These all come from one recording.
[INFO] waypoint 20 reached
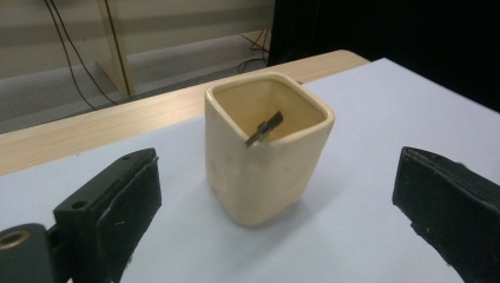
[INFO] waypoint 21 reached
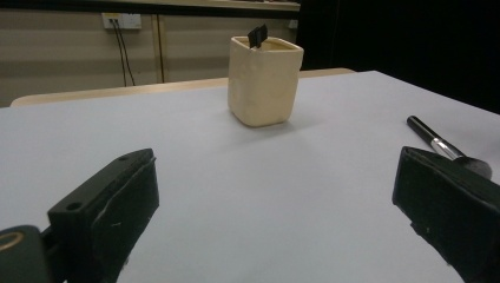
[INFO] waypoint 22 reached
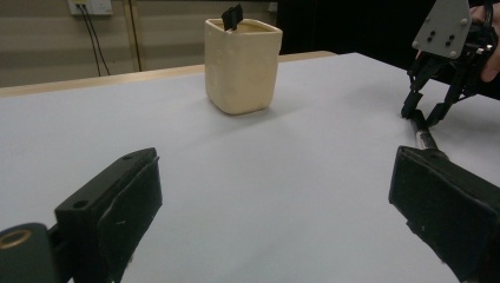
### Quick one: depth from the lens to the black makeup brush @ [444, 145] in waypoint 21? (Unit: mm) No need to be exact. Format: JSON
{"result_mm": 342}

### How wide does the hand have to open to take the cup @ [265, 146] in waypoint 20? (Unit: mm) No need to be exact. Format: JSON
{"result_mm": 96}

